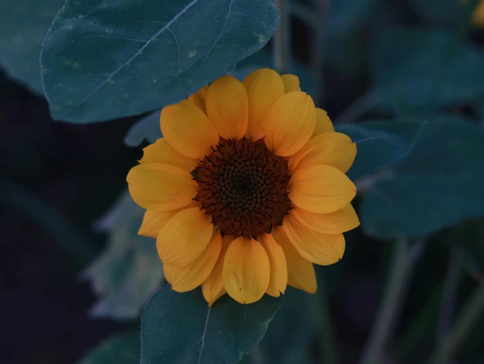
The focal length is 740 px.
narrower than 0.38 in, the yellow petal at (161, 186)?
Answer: Nope
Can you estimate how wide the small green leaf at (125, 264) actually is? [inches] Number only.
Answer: 1.9
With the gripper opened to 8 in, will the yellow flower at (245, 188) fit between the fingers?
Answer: Yep
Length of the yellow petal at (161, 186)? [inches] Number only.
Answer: 1.3
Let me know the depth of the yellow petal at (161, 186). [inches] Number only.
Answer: 13.7
